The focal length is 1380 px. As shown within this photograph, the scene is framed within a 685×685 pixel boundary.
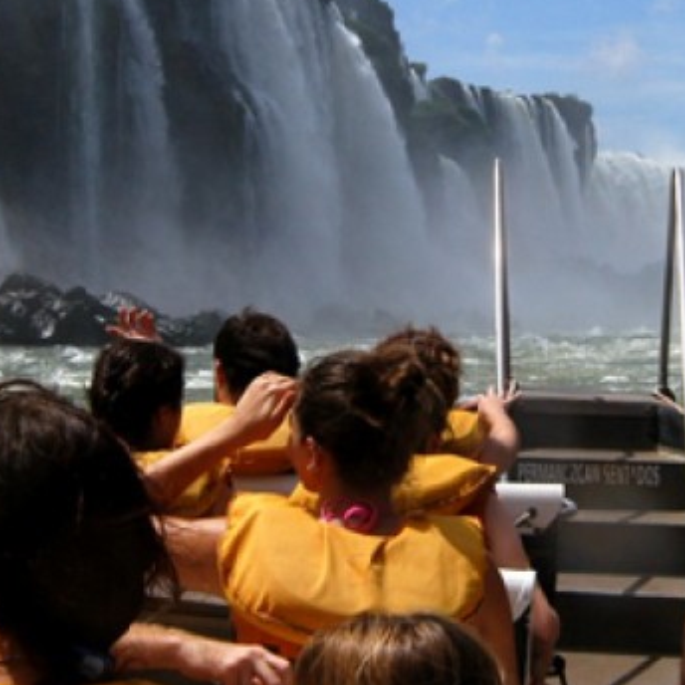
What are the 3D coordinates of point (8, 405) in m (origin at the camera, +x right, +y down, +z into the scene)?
(-0.37, 0.07, 1.59)

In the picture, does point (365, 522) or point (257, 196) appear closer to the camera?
point (365, 522)

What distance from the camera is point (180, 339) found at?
95.0 ft

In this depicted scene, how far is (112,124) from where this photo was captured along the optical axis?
121ft

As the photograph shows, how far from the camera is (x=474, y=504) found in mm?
2807

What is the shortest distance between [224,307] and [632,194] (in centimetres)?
2203

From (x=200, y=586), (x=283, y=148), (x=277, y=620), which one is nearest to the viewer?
(x=277, y=620)

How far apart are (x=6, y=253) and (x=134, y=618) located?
33968 millimetres

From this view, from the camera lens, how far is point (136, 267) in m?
39.3

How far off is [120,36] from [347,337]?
10.7 meters

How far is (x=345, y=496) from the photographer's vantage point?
2160mm

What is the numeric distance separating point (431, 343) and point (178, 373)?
60 cm

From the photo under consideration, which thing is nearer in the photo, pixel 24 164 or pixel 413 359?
pixel 413 359

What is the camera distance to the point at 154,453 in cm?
289

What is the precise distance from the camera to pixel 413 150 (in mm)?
54443

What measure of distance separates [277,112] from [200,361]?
16.2 metres

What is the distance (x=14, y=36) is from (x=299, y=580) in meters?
34.3

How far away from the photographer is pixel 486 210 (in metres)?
53.0

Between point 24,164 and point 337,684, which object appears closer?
point 337,684

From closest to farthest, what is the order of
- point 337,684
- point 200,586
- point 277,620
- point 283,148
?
point 337,684, point 277,620, point 200,586, point 283,148

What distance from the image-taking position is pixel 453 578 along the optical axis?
2005mm

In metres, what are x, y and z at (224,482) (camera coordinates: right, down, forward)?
(-0.24, 0.29, 2.93)

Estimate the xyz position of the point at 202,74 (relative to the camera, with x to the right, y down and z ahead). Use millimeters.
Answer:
(-3988, -7591, 39267)
